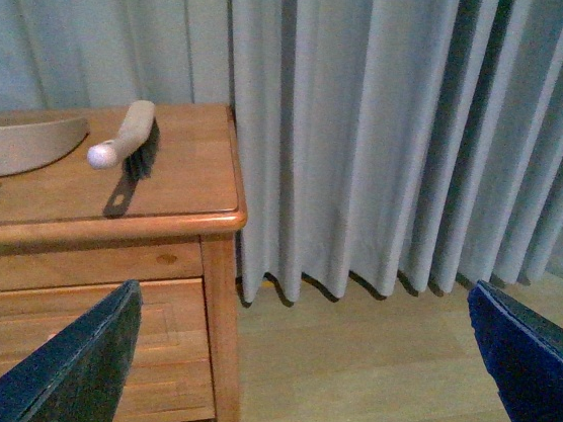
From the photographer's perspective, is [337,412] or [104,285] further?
[337,412]

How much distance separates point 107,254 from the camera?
460 millimetres

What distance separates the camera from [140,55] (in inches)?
28.20

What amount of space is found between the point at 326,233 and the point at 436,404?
0.428 metres

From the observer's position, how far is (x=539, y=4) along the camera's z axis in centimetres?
71.2

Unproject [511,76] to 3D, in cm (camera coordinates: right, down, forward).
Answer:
(44.8, -26.2, 78.7)

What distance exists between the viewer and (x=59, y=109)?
72.4 cm

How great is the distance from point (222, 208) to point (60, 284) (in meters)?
0.219

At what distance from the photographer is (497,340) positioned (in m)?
0.091

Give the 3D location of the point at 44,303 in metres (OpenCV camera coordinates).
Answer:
(-0.289, 0.112, 0.481)

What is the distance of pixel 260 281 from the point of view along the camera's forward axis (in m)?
1.014

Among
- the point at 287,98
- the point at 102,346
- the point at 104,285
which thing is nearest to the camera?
the point at 102,346

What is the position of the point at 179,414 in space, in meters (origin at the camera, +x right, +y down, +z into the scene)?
(-0.164, 0.328, 0.646)

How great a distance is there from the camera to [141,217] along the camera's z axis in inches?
17.06

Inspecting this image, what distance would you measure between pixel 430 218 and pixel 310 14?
0.540 meters

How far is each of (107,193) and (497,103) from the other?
2.411ft

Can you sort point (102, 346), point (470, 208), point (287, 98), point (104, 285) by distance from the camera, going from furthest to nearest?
point (470, 208), point (287, 98), point (104, 285), point (102, 346)

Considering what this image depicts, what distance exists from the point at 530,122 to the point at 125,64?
0.802 meters

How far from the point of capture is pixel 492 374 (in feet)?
0.309

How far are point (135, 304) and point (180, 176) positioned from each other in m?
0.425

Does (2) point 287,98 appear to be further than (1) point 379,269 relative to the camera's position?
No

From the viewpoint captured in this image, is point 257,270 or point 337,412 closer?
point 337,412

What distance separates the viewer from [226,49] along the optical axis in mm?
726
